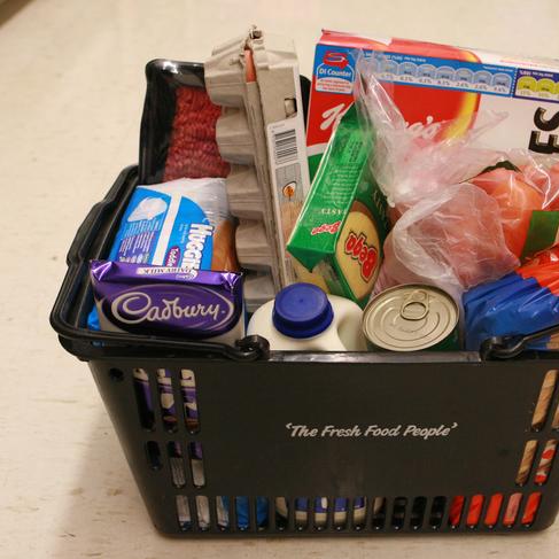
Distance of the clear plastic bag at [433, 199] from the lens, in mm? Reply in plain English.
It's roughly 921 mm from the lens.

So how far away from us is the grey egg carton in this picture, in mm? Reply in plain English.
Maybe 936 mm.

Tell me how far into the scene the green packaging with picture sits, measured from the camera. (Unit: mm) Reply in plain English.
The camera is 917 mm from the green packaging with picture.

